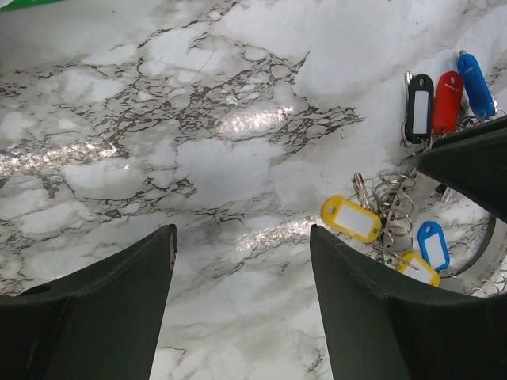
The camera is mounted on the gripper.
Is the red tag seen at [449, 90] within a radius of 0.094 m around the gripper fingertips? No
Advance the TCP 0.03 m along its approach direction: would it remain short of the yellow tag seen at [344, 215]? Yes
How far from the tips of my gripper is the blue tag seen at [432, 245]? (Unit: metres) 0.178 m
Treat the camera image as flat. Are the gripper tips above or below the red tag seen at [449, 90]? Below
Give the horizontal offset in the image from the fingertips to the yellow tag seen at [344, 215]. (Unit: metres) Right by 0.068 m
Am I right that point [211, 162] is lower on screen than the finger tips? No
